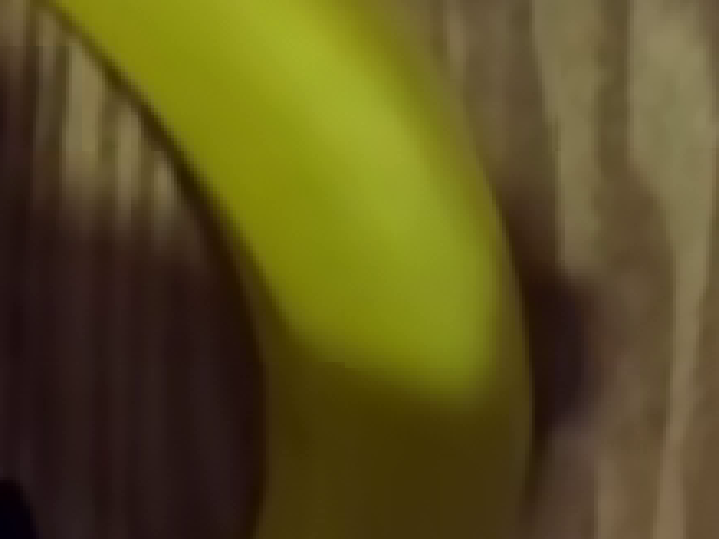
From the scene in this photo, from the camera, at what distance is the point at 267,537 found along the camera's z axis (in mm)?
205

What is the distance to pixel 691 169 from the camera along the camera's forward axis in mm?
204

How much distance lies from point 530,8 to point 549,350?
5.7 cm

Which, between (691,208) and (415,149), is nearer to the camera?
(415,149)

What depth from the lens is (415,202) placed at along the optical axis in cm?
17.5

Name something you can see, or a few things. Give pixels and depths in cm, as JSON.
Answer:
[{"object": "banana", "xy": [280, 179], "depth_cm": 17.3}]

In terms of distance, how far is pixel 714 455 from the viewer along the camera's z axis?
8.72 inches

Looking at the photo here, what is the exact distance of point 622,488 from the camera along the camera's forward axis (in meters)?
0.221

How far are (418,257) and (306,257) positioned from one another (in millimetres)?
16

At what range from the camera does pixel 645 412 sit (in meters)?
0.217

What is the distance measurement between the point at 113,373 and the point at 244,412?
0.073ft

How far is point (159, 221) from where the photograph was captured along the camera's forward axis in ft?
0.636

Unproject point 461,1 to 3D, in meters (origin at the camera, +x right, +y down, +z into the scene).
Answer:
(0.015, -0.041, 0.190)

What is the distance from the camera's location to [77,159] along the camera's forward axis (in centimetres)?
18.9

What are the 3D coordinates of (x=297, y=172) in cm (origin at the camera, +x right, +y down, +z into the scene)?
(-0.8, -1.3, 17.3)

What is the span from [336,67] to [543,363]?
0.069m
